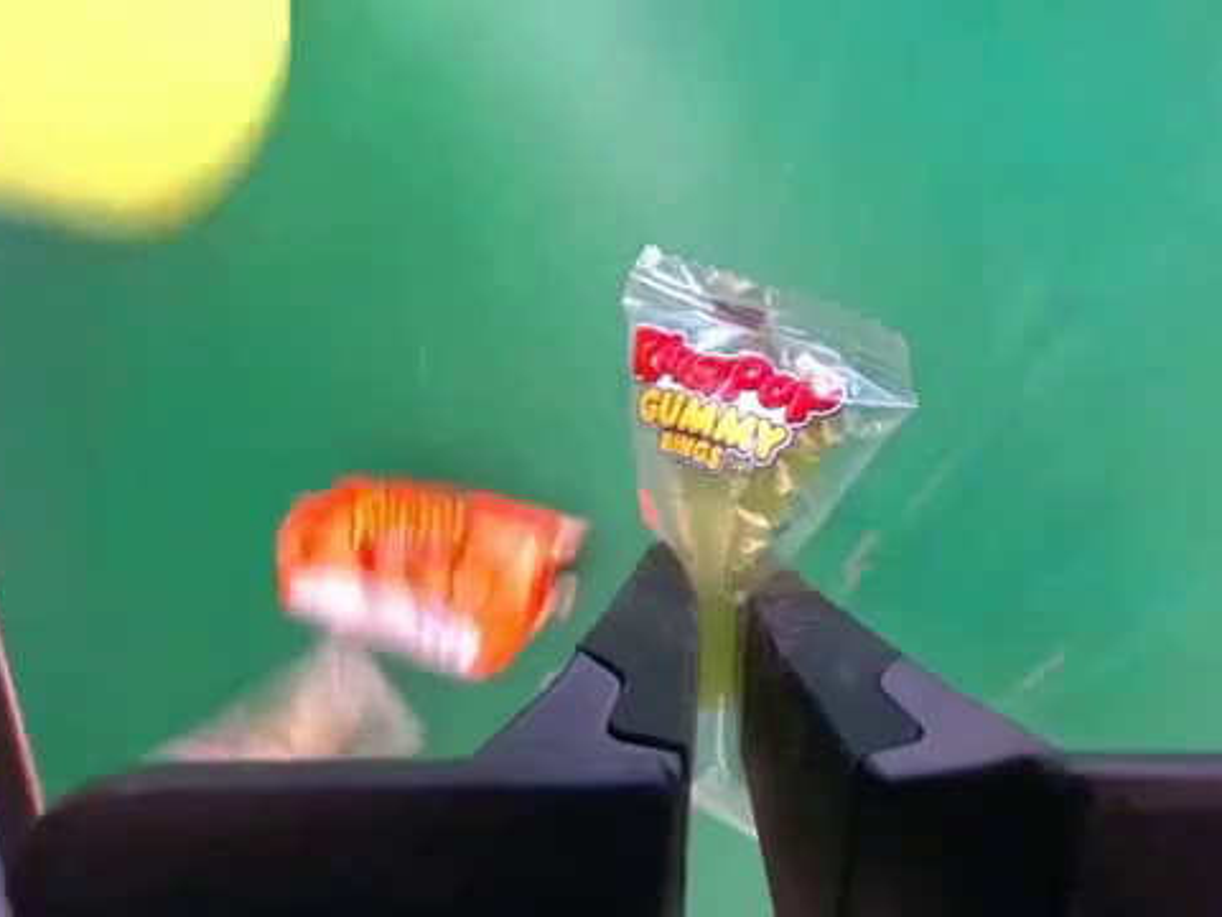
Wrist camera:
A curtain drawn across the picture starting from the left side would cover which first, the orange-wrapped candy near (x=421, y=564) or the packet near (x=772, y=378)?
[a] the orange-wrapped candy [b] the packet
[a] the orange-wrapped candy
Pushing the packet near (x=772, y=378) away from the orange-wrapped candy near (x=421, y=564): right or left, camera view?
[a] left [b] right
[b] right
